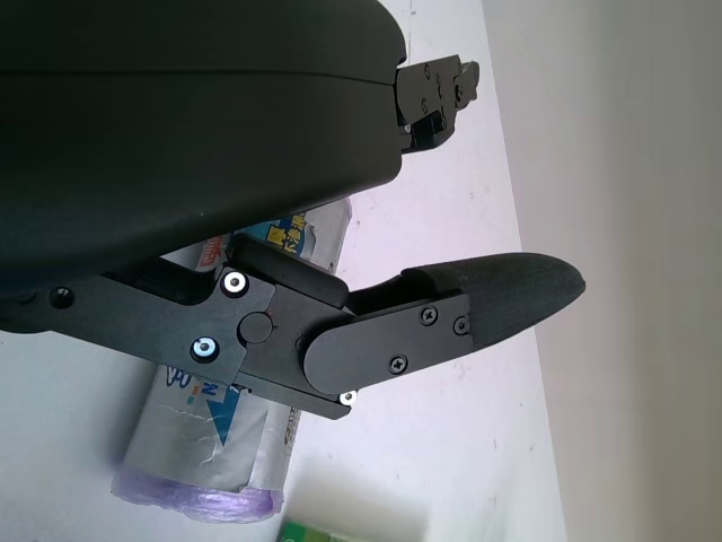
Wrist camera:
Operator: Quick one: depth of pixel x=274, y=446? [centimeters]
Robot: 11.0 cm
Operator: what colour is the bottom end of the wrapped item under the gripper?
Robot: light purple
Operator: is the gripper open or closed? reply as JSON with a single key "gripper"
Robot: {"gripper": "open"}
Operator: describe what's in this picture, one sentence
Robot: A black robotic gripper hangs over a white surface where a silver-wrapped cylindrical item with a purple end lies, with a bit of something green at the bottom edge.
